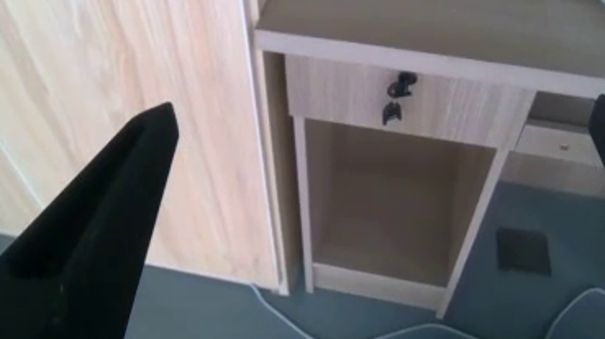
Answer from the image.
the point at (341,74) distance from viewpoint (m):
0.567
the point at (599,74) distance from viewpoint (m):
0.495
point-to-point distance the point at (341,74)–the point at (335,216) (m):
0.446
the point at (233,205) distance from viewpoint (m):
0.780
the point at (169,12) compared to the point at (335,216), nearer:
point at (169,12)
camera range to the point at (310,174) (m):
0.754
